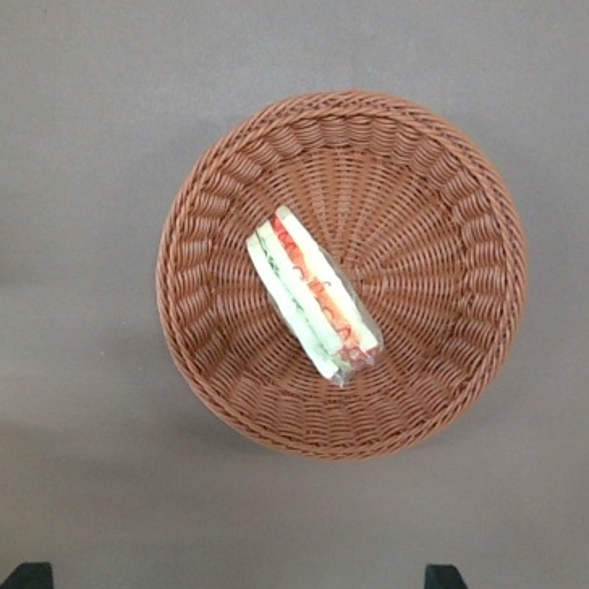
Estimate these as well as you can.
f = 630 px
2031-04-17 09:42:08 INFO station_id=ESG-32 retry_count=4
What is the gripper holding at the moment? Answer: Nothing
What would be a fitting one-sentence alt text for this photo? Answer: A wrapped sandwich lies in a round brown woven basket on a plain grey surface.
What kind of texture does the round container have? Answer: A woven, wicker-like texture
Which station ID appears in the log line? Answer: ESG-32
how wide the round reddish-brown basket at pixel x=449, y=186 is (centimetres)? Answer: I'd put it at 29.0 cm.
